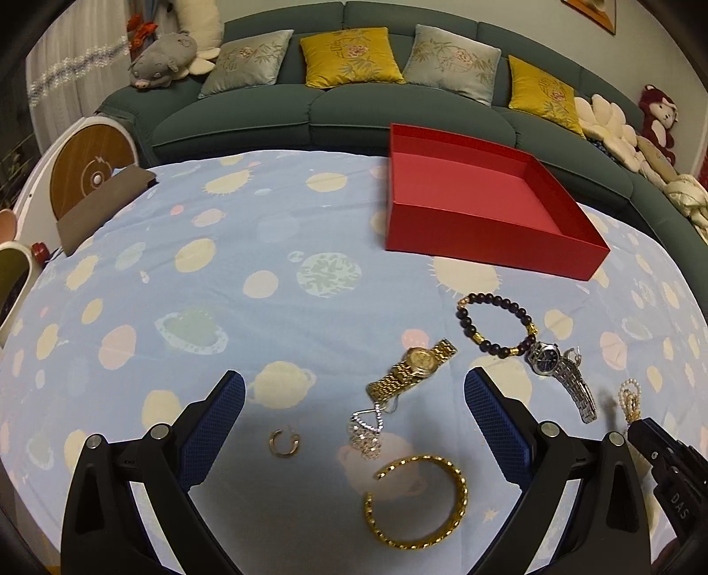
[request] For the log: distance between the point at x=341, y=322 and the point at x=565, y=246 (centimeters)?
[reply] around 21.5 cm
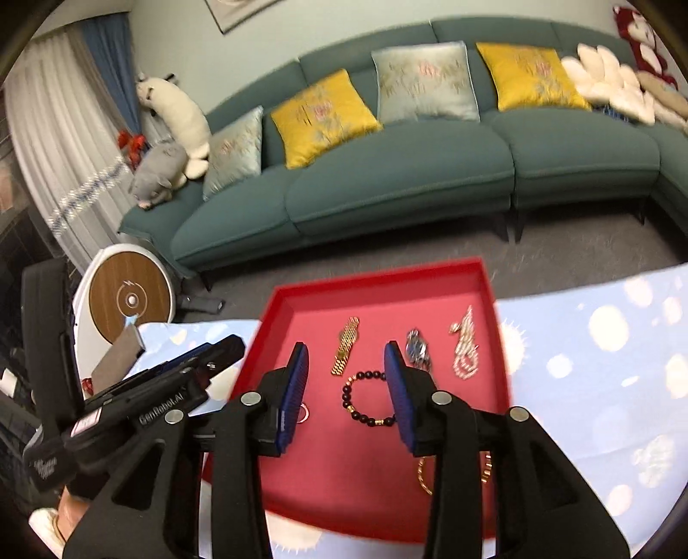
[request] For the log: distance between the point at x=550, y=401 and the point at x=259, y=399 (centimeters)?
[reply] around 21.8 cm
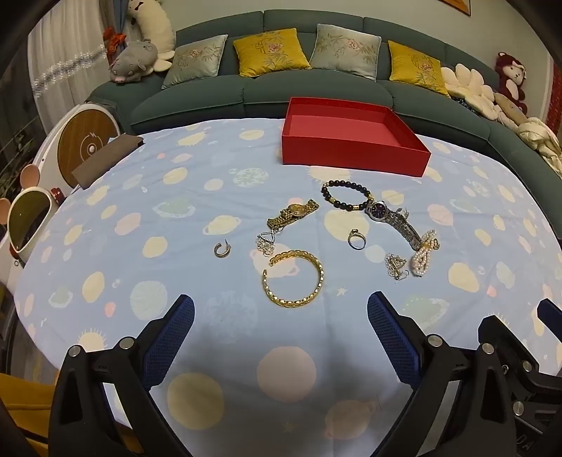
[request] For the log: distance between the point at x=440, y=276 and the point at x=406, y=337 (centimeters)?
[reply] around 17.3 cm
